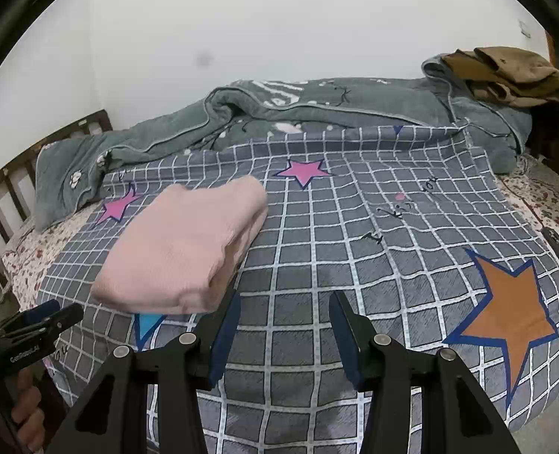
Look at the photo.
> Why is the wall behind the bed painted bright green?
It isn't green; it's a pale whitish grey.
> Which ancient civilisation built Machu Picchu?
The Inca
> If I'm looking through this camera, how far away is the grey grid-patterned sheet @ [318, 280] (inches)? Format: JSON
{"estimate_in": 9.0}
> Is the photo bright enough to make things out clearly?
Yes, the scene is evenly lit and the bed and its patterns are easy to see.
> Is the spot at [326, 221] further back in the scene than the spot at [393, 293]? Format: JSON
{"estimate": true}
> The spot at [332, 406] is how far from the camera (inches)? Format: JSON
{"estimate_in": 5.6}
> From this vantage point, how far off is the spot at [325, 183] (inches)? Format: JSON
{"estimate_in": 16.5}
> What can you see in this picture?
There is a bed with a patterned sheet, a pinkish folded cloth or cushion, a bunched-up grey-green blanket, a brown cloth, a pale wall, and black gripper parts at the edges.
